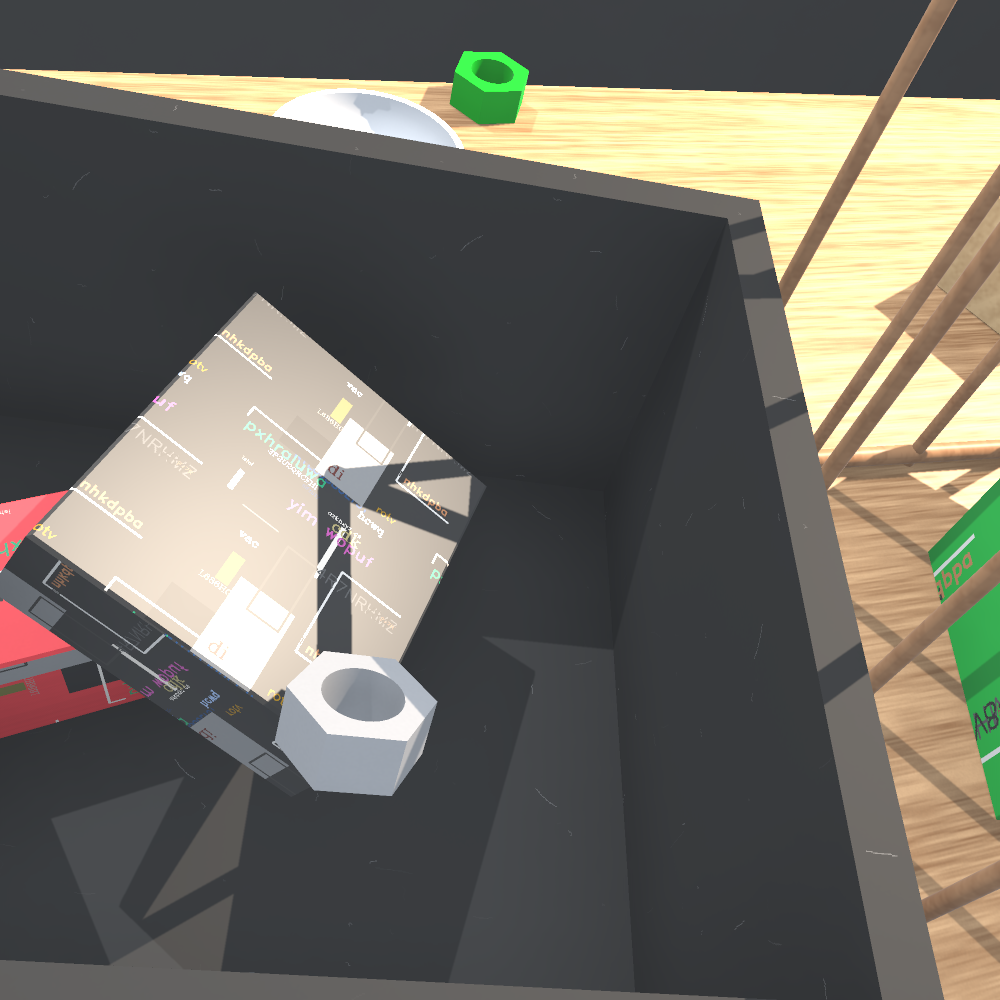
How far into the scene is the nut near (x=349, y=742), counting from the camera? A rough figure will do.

~18 centimeters

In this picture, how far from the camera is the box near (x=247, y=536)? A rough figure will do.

~21 centimeters

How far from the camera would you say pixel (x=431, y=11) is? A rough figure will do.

~71 centimeters

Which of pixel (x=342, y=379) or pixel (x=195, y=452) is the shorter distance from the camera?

pixel (x=195, y=452)

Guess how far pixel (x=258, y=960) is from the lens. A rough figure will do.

~24 centimeters

